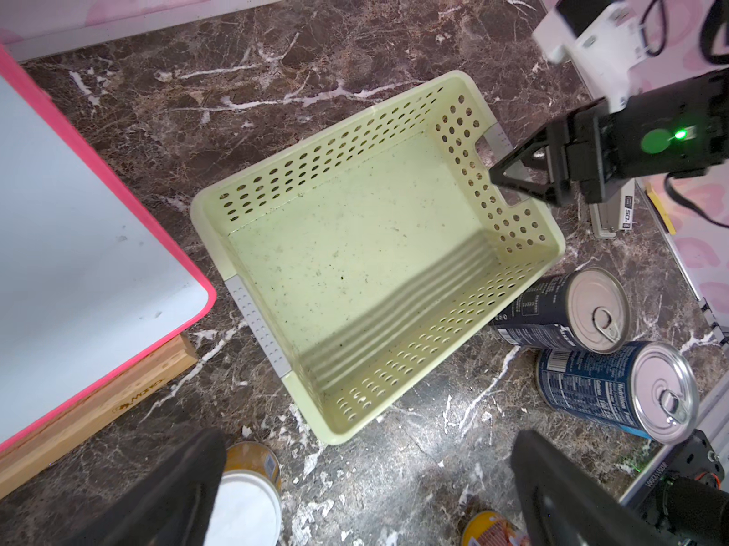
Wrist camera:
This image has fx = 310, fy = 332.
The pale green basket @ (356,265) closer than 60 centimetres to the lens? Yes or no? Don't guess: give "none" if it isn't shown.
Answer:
yes
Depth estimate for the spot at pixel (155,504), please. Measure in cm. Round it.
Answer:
The spot at pixel (155,504) sits about 6 centimetres away.
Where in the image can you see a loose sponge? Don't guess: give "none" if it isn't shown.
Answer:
none
